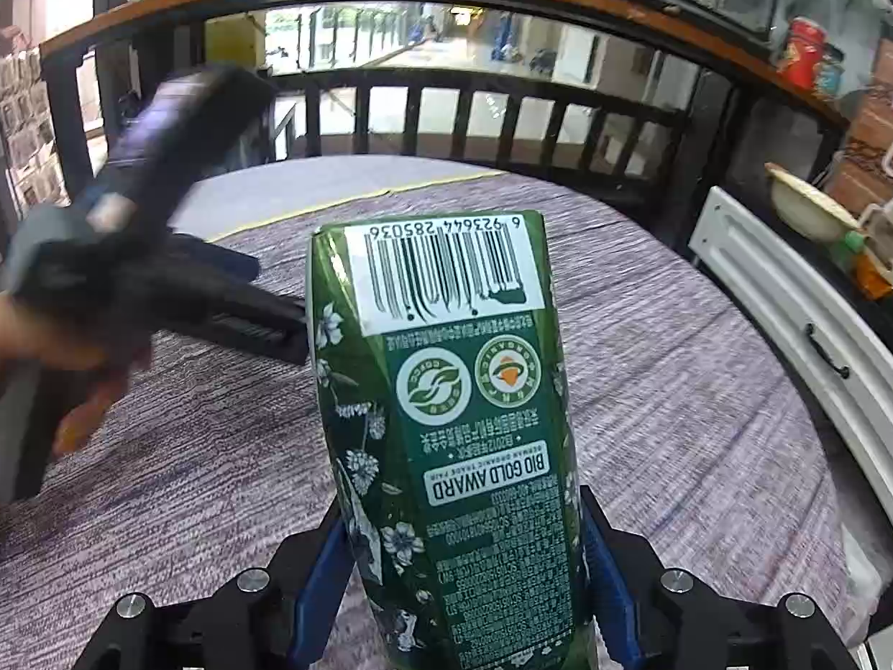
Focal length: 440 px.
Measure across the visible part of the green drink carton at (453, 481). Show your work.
Real size ≈ 5.2 cm
Edges: (337, 495), (577, 468)
Size in pixels = √((577 - 337)² + (495 - 468)²) = 242 px
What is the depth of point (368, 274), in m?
0.080
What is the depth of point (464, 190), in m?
0.479
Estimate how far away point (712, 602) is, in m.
0.067
